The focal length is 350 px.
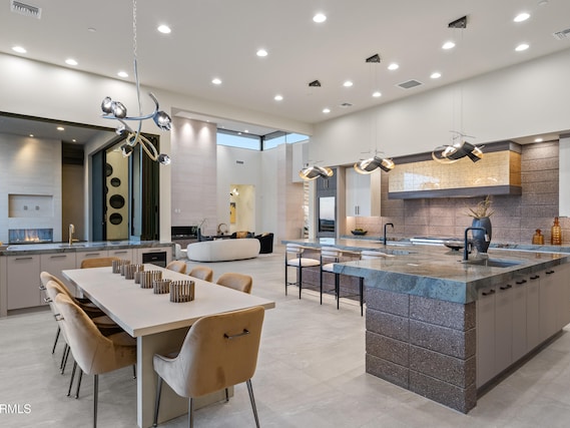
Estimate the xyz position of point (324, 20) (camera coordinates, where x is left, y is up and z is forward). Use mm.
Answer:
(-486, 2412, 4358)

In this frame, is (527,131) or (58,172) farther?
(58,172)

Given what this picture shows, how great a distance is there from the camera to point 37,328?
4.02m

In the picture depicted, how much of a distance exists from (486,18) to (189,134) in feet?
30.5

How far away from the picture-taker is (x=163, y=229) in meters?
6.59

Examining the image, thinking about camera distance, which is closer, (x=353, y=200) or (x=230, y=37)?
(x=230, y=37)

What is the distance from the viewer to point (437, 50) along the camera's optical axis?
5175 millimetres

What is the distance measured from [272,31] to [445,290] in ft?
12.9

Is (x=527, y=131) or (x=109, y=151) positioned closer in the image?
(x=527, y=131)

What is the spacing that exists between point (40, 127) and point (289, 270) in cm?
631

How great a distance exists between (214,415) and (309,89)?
600 centimetres

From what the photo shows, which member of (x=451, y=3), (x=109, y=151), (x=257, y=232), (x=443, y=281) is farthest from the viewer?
(x=257, y=232)

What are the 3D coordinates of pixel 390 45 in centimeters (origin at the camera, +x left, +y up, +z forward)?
(-151, 241, 502)

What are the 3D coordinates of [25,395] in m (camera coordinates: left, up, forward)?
(1.87, -1.31, 2.49)

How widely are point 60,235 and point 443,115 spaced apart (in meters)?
9.40

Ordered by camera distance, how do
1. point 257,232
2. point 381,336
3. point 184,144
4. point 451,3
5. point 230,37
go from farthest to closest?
point 257,232, point 184,144, point 230,37, point 451,3, point 381,336

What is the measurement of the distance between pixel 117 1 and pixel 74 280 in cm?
308

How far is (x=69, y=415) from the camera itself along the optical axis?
7.34 feet

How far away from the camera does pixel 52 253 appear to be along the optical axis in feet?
15.4

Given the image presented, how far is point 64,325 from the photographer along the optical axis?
224 centimetres

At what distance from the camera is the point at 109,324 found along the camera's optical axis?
2798mm

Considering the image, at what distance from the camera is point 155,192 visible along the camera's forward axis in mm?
6457

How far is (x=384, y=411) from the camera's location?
231 centimetres
